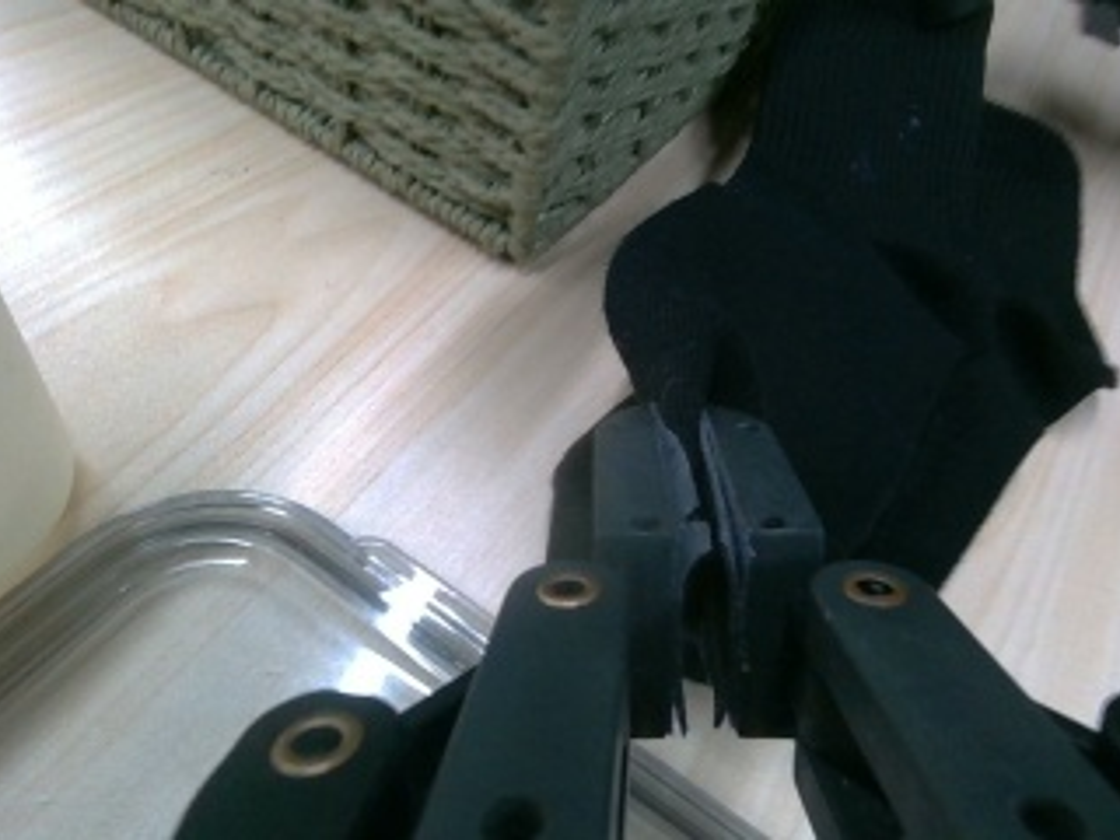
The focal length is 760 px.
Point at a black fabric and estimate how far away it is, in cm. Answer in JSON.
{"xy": [838, 299], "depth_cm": 19.5}
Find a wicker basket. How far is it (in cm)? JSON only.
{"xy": [495, 103], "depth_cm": 16.4}
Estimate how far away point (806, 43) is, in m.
0.25
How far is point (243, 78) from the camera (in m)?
0.20
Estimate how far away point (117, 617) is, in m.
0.13
